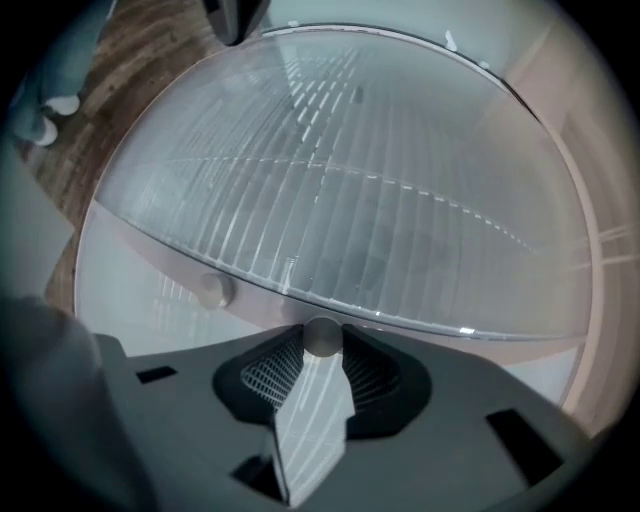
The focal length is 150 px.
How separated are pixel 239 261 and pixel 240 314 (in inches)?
2.47

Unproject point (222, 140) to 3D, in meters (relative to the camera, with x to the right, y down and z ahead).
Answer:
(-0.170, -0.196, 0.198)

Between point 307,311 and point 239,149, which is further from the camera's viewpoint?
point 239,149

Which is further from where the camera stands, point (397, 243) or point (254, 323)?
point (397, 243)

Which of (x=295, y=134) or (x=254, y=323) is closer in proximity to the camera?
(x=254, y=323)

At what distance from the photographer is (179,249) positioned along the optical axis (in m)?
0.161

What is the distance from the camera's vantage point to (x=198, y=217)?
0.175 m

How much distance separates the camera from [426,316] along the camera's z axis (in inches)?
5.21

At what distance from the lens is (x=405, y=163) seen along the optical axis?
0.165 metres

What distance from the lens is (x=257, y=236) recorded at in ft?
0.535

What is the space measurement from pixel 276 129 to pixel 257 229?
0.549 feet

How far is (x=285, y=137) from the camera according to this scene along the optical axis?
186 millimetres

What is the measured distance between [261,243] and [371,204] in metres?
0.130

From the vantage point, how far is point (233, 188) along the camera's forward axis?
0.178m

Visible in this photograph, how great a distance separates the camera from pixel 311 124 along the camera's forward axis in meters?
0.187

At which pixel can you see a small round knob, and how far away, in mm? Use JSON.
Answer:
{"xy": [322, 335], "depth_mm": 107}

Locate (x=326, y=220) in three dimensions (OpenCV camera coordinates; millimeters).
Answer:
(6, -36, 160)

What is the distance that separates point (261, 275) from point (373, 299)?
0.385 ft
